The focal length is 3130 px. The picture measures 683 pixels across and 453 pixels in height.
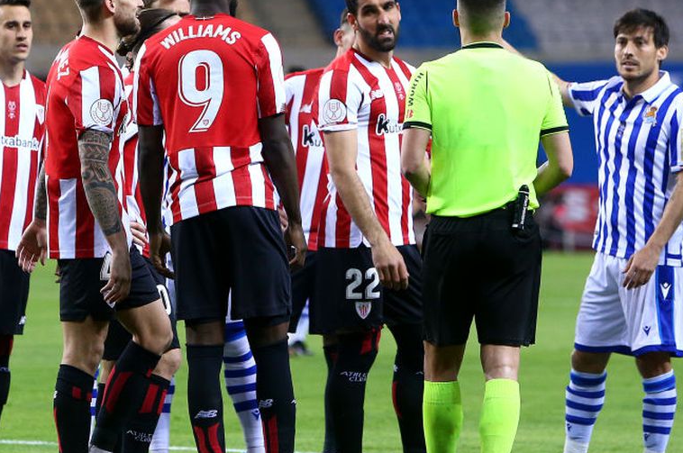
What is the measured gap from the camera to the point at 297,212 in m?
12.4

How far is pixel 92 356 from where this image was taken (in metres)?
12.9

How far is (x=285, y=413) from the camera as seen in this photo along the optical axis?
12358 mm

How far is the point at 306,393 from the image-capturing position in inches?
930

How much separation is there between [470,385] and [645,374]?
30.7ft

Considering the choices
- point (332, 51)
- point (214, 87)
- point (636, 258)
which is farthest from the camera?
point (332, 51)

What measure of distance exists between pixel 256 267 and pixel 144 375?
1.10 m

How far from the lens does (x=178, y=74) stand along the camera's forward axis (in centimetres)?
1223

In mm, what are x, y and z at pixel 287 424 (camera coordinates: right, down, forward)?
(-211, 780, 12334)

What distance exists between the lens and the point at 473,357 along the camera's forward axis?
97.1 ft

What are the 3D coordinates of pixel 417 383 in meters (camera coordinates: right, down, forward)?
(0.35, 0.72, 14.46)

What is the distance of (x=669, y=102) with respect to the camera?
15.1m

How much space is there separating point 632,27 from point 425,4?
197ft

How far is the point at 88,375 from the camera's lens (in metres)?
12.8

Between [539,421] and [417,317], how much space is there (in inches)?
252

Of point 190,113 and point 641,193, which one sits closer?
point 190,113

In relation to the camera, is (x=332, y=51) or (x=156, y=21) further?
(x=332, y=51)

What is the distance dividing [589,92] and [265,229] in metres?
4.06

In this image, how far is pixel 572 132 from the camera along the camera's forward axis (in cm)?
7092

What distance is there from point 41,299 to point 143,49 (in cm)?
3001

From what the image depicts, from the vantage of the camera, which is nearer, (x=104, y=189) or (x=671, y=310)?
(x=104, y=189)

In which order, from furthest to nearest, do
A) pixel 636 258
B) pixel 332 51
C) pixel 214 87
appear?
1. pixel 332 51
2. pixel 636 258
3. pixel 214 87

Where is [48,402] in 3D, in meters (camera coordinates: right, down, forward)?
(-2.07, 1.24, 22.18)
